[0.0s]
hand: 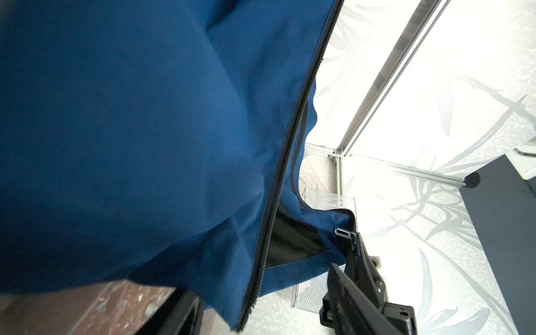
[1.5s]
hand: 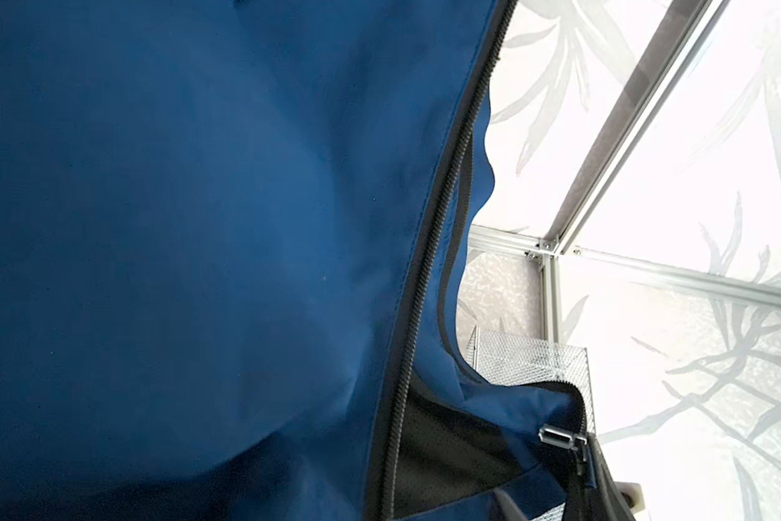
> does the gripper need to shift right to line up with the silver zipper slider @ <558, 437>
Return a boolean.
true
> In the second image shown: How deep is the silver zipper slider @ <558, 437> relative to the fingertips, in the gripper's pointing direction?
11.3 cm
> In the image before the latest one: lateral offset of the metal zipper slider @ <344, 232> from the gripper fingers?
right 10.2 cm
